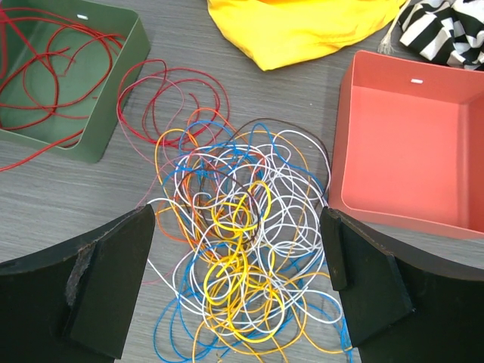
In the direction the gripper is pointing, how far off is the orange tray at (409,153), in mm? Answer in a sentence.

Ignoring sideways offset, the orange tray at (409,153) is ahead of the fingertips along the gripper's axis by 201 millimeters.

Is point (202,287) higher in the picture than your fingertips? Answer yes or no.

No.

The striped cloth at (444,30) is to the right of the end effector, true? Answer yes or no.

yes

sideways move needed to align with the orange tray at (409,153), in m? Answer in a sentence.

I need to move sideways to line up with the orange tray at (409,153), and the move is 0.225 meters right.

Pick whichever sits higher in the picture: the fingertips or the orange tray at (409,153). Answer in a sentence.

The orange tray at (409,153) is higher in the picture.

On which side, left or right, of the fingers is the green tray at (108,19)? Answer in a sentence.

The side of the gripper that the green tray at (108,19) is on is the left.

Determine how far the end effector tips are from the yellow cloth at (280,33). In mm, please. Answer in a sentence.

From the fingertips, the distance to the yellow cloth at (280,33) comes to 320 millimeters.

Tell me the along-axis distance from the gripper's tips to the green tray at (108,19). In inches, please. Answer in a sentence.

The gripper's remaining advance to be level with the green tray at (108,19) is 13.5 inches.

